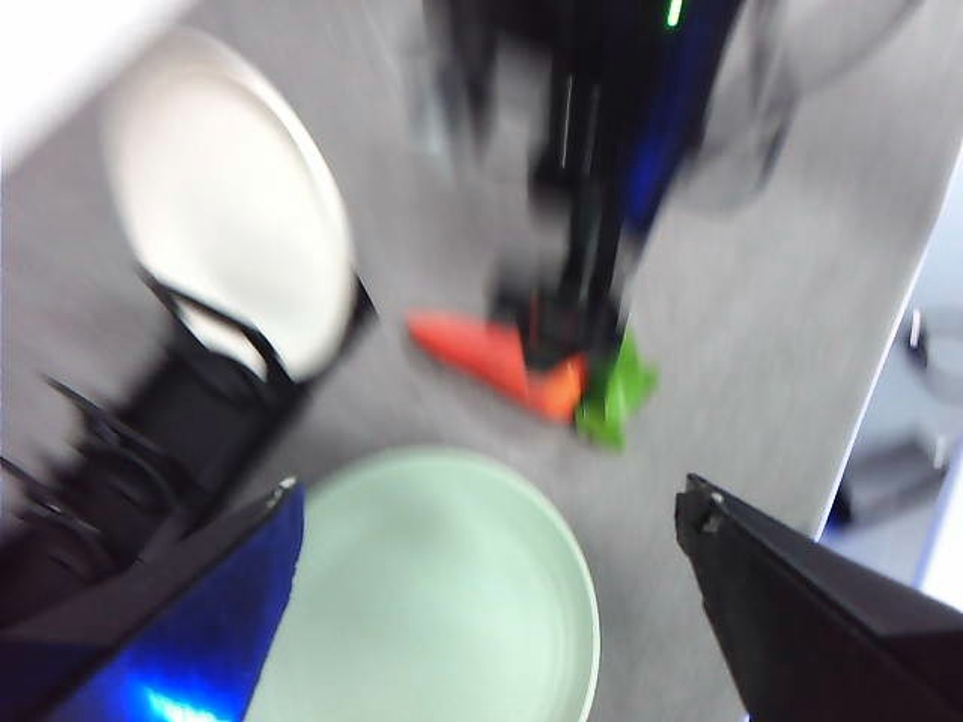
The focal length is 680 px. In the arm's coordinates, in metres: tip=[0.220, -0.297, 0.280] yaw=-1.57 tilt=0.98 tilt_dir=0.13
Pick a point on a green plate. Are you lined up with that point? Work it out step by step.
Green plate: pixel (438, 588)
Going straight down, the gripper lands at: (588, 704)
Error right in the image ≈ -0.081 m
Error up in the image ≈ 0.063 m
Image right, in the arm's axes = (cos(yaw), sin(yaw)) = (cos(-1.57), sin(-1.57)) = (0.001, -1.000)
Image up, in the arm's axes = (-sin(yaw), cos(yaw)) = (1.000, 0.001)
Move = error right × image right + error up × image up = -0.081 × (0.001, -1.000) + 0.063 × (1.000, 0.001) = (0.063, 0.081) m
Goal = tip + move = (0.220, -0.297) + (0.063, 0.081) = (0.283, -0.216) m
Distance to move = √(0.063² + 0.081²) = 0.103 m
Lined up (within 0.02 m)? 0.103 ≥ 0.02, so no
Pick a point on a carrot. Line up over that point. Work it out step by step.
Carrot: pixel (489, 351)
Going straight down, the gripper lands at: (588, 704)
Error right in the image ≈ -0.045 m
Error up in the image ≈ 0.202 m
Image right, in the arm's axes = (cos(yaw), sin(yaw)) = (cos(-1.57), sin(-1.57)) = (0.001, -1.000)
Image up, in the arm's axes = (-sin(yaw), cos(yaw)) = (1.000, 0.001)
Move = error right × image right + error up × image up = -0.045 × (0.001, -1.000) + 0.202 × (1.000, 0.001) = (0.202, 0.045) m
Goal = tip + move = (0.220, -0.297) + (0.202, 0.045) = (0.422, -0.252) m
Distance to move = √(0.202² + 0.045²) = 0.207 m
Lined up before the move (within 0.02 m)? 0.207 ≥ 0.02, so no
